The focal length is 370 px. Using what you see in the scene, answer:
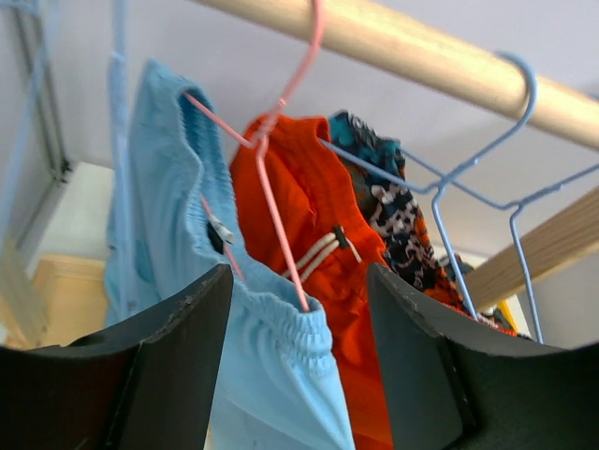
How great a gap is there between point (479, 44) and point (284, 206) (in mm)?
398

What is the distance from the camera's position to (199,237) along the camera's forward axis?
0.28 meters

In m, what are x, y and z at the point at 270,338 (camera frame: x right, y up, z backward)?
(-0.023, -0.081, -0.264)

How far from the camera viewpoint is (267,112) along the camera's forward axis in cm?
63.6

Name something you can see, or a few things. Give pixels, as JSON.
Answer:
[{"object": "light blue shorts", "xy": [179, 187]}, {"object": "pink hanger", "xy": [268, 189]}, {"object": "bare blue hanger", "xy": [117, 141]}]

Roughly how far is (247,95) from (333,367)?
0.50 m

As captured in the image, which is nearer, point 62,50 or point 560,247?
point 560,247

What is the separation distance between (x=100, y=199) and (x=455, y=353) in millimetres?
764

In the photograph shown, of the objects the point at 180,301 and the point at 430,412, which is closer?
the point at 430,412

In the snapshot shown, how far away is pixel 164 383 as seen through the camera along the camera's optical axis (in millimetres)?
77

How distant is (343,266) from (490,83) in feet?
0.66

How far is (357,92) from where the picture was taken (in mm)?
601

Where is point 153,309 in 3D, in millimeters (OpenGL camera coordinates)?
(-38, -21, -92)

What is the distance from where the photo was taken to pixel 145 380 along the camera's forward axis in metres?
0.07

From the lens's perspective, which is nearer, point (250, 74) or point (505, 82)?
point (505, 82)

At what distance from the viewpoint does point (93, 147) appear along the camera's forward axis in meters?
0.70

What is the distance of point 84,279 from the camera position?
23.50 inches

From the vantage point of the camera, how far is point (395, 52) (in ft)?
0.61
